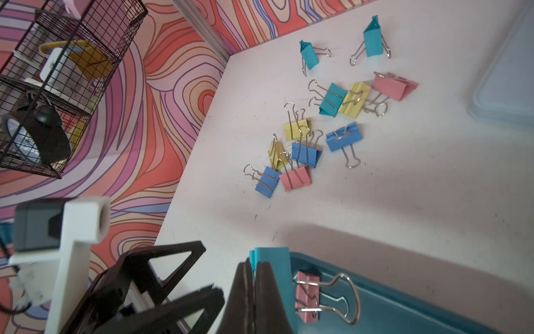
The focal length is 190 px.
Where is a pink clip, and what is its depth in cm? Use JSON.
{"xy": [393, 86], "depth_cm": 29.0}
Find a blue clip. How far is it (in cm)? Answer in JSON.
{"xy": [345, 136], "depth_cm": 31.0}
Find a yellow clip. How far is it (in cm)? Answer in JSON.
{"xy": [351, 109], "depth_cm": 32.1}
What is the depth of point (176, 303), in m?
0.136
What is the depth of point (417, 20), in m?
0.327
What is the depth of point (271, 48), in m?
0.563
